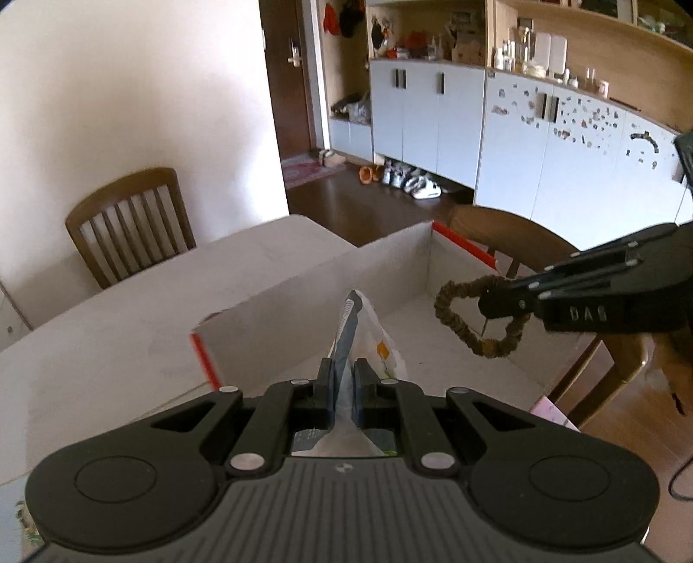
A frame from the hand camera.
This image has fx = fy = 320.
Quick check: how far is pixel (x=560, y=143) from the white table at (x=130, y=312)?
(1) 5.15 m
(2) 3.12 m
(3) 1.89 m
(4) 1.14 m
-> (3) 1.89 m
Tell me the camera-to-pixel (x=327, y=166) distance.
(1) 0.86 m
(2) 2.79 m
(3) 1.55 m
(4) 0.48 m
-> (2) 2.79 m
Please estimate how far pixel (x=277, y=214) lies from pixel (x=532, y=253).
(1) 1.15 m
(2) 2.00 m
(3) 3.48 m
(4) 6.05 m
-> (1) 1.15 m
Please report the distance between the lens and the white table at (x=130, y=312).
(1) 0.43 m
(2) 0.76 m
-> (1) 0.43 m
